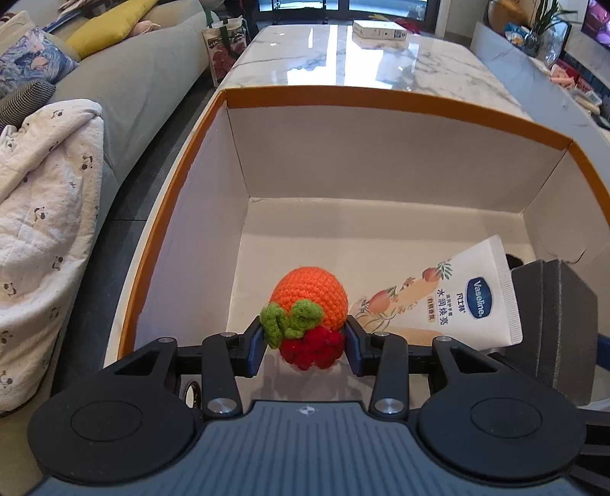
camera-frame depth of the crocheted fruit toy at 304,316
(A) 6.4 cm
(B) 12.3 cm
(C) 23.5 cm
(B) 12.3 cm
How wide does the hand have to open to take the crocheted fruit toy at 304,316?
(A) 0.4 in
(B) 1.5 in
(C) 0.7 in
(B) 1.5 in
